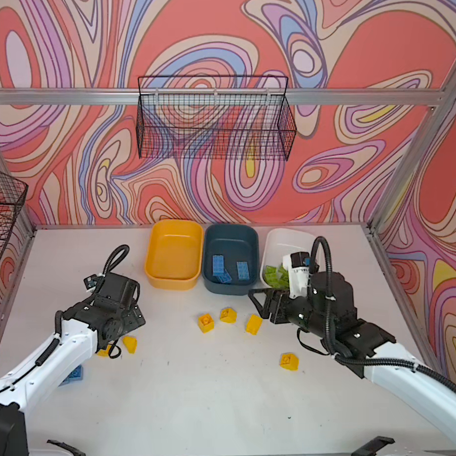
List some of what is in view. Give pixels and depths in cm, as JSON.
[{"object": "yellow plastic bin", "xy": [173, 262], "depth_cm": 112.9}]
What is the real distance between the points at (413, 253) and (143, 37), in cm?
95.3
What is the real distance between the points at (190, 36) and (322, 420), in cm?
94.7
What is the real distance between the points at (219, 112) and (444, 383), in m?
0.808
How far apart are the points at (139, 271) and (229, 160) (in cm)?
43.7
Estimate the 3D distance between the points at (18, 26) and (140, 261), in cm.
66.0
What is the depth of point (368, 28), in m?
0.839
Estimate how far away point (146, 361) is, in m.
0.927
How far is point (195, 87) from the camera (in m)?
0.943
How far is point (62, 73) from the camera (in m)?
0.911
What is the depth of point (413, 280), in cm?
108.2
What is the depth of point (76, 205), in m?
1.221
